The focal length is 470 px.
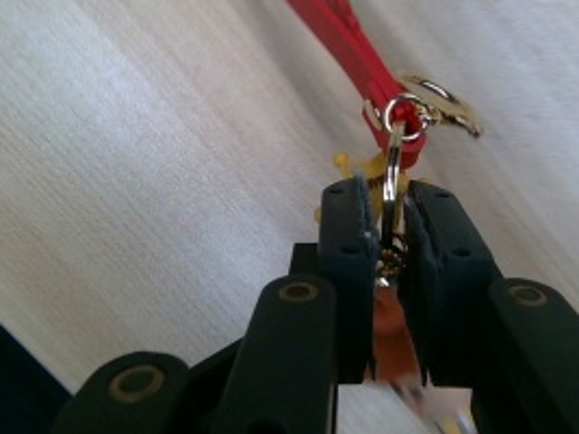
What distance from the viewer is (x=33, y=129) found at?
0.159 meters

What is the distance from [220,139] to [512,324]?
0.111m

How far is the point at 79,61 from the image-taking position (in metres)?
0.154

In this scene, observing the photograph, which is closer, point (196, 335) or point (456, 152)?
point (456, 152)

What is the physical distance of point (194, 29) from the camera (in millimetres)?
148

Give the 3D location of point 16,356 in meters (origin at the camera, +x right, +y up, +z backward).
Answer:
(-0.104, -0.054, -0.196)

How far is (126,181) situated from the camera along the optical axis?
0.158 m

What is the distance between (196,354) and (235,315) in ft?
0.064

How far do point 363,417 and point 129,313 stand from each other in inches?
3.39

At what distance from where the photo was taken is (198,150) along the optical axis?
0.505 feet

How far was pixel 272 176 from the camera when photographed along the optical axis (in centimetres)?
15.3

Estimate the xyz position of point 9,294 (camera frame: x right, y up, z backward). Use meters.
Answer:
(-0.092, -0.026, -0.169)

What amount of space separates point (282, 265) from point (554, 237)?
90 mm

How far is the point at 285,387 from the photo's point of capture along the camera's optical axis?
0.055m

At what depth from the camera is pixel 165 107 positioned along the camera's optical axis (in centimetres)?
15.3

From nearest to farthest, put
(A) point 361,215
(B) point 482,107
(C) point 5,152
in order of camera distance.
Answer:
(A) point 361,215 → (B) point 482,107 → (C) point 5,152

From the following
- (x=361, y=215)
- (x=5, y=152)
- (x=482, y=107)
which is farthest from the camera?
(x=5, y=152)

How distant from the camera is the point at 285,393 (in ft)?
0.178

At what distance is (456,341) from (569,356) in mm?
23

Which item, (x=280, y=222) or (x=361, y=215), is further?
(x=280, y=222)

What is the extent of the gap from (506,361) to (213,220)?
0.111 meters

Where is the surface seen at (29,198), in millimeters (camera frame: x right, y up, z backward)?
(-83, 6, -163)

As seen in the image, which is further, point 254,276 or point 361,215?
point 254,276
